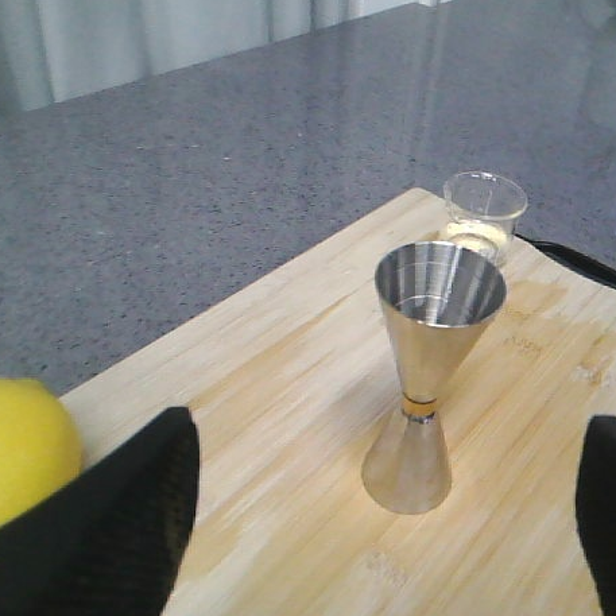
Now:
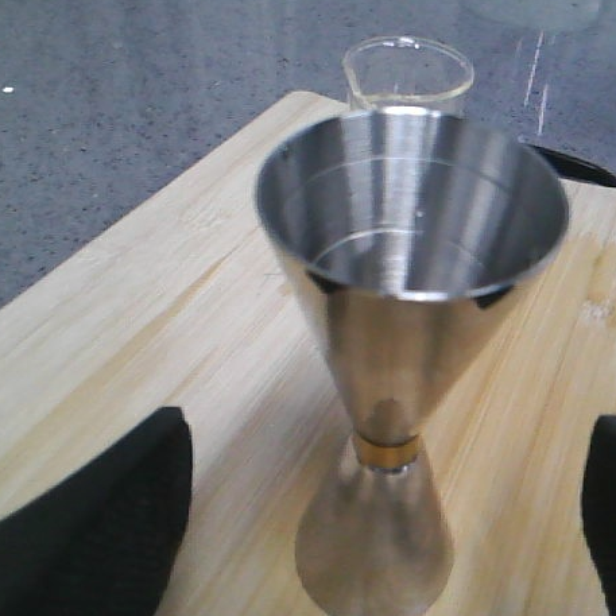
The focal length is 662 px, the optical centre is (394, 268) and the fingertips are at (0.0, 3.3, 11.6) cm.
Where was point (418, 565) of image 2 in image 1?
[427, 477]
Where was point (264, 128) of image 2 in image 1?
[389, 212]
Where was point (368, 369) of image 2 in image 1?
[412, 360]
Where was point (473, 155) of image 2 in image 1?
[472, 266]
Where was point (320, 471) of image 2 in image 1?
[381, 426]
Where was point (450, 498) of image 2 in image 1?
[456, 460]
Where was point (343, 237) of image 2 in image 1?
[410, 297]
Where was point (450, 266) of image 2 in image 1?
[457, 314]
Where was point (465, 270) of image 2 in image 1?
[463, 317]
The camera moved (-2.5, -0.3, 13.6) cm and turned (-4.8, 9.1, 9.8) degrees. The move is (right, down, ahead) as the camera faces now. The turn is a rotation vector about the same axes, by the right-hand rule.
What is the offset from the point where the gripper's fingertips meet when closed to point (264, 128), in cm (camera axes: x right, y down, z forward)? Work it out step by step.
Same point in image 1: (389, 212)
Lens distortion: small
Corrected for the turn = (389, 212) rotated by (4.8, -9.1, -9.8) degrees = (268, 165)
Disparity in y = 165 − 128 = 37 px
Pixels from centre = 165 − 268 = -103 px
Depth = (focal length × move down − pixels from centre × move ahead) / disparity = (662 × (-0.3) − (-103) × 13.6) / 37 = (-198.6 − (-1400.8)) / 37 = 1202.2 / 37 = 32.5 cm
Right of the camera = (x − centre x) × depth / focal length = (264 − 394) × 32.5 / 662 = -6.4 cm
Down from the camera = (y − centre y) × depth / focal length = (128 − 268) × 32.5 / 662 = -6.9 cm
From the fingertips = (right, down, depth) − fingertips = (-6.4, -6.9, 32.5) − (0.0, 3.3, 11.6) = (-6.4, -10.2, 20.9) cm
Is that point where the fingertips would close? no
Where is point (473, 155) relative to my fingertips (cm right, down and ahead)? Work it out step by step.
Same point in image 1: (472, 266)
Lens distortion: small
Corrected for the turn = (472, 266) rotated by (4.8, -9.1, -9.8) degrees = (361, 206)
Disparity in x = 361 − 473 = -112 px
Pixels from centre = 361 − 394 = -33 px
Depth = (focal length × move right − pixels from centre × move ahead) / disparity = (662 × (-2.5) − (-33) × 13.6) / (-112) = (-1655 − (-448.8)) / (-112) = -1206.2 / (-112) = 10.8 cm
Right of the camera = (x − centre x) × depth / focal length = (473 − 394) × 10.8 / 662 = 1.3 cm
Down from the camera = (y − centre y) × depth / focal length = (155 − 268) × 10.8 / 662 = -1.8 cm
From the fingertips = (right, down, depth) − fingertips = (1.3, -1.8, 10.8) − (0.0, 3.3, 11.6) = (1.3, -5.1, -0.8) cm
Is that point where the fingertips would close? no
